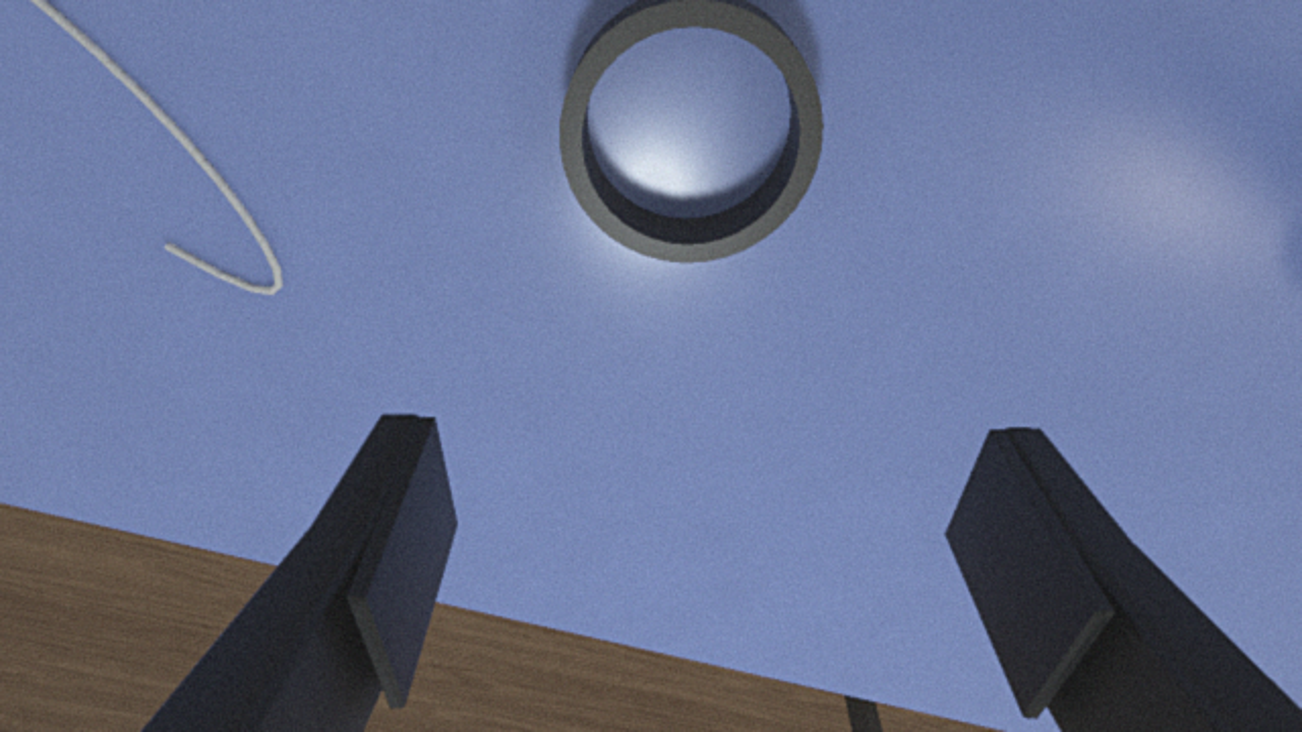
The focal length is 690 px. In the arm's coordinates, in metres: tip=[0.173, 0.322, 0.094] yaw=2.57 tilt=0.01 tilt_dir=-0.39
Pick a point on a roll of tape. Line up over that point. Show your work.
Roll of tape: at (731, 220)
Going straight down, the gripper lands at: (682, 97)
Error right in the image: about 0.022 m
Error up in the image: about -0.043 m
Image right, in the arm's axes = (cos(yaw), sin(yaw)) = (cos(2.57), sin(2.57)) = (-0.841, 0.541)
Image up, in the arm's axes = (-sin(yaw), cos(yaw)) = (-0.541, -0.841)
Move = error right * image right + error up * image up = 0.022 * (-0.841, 0.541) + (-0.043) * (-0.541, -0.841) = (0.005, 0.048) m
New position = tip + move = (0.173, 0.322) + (0.005, 0.048) = (0.178, 0.370) m
Length of the move = sqrt(0.005^2 + 0.048^2) = 0.048 m
Already lined up (within 0.02 m)? 0.048 >= 0.02, so no
